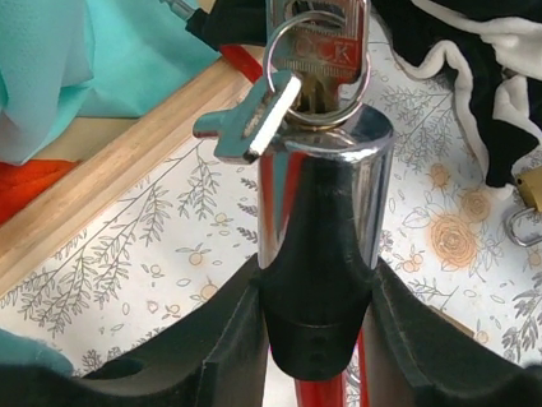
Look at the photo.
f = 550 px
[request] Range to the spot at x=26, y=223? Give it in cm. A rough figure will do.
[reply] 31 centimeters
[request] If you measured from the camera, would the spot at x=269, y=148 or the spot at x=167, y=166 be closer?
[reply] the spot at x=269, y=148
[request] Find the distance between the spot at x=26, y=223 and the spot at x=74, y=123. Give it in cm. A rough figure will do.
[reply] 10 centimeters
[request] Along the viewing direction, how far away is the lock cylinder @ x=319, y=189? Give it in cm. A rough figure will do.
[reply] 10 centimeters
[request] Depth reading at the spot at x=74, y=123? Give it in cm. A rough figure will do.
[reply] 38 centimeters
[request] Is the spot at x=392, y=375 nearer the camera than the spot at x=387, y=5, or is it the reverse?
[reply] the spot at x=392, y=375
